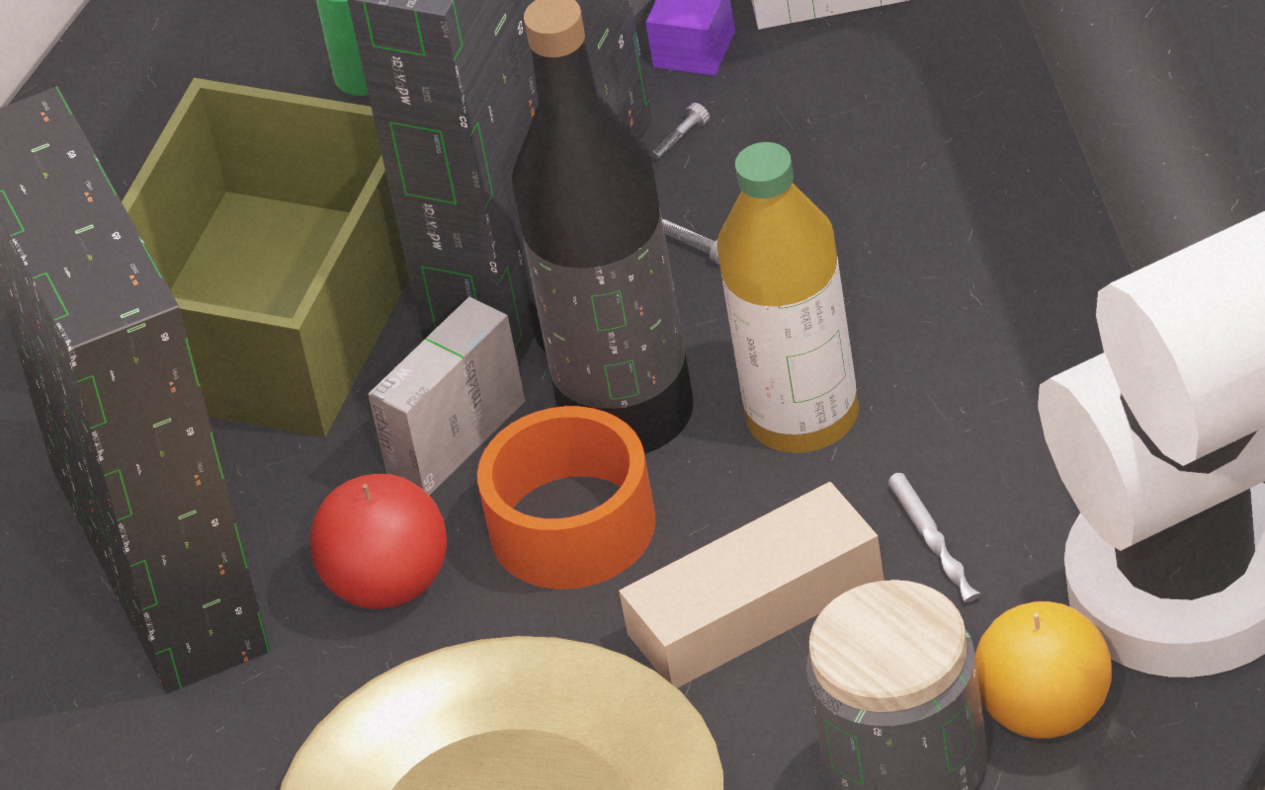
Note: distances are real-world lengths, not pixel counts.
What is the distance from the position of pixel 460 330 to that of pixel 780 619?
10.02 inches

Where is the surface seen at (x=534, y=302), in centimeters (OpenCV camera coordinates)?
(-5.5, -5.2, 325.2)

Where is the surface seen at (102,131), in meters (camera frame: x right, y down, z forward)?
(-0.317, -0.158, 3.453)

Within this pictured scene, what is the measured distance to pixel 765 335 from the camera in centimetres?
313.1

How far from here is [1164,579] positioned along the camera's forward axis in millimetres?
3029

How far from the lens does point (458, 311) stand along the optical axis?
3206 millimetres

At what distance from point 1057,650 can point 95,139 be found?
2.515 ft

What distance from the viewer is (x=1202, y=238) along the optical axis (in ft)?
9.33

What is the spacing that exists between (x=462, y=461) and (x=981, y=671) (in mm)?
368

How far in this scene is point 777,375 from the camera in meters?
3.15

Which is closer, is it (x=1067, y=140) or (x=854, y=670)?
(x=854, y=670)

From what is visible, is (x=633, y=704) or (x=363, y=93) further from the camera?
(x=363, y=93)

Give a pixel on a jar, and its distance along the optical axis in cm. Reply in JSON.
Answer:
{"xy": [895, 691], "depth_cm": 292.8}

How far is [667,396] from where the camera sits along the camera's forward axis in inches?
125.67

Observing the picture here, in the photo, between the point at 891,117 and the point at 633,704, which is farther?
the point at 891,117

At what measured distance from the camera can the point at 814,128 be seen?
337.4 cm

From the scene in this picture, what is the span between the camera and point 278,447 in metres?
3.25

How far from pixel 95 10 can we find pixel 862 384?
1.953 ft
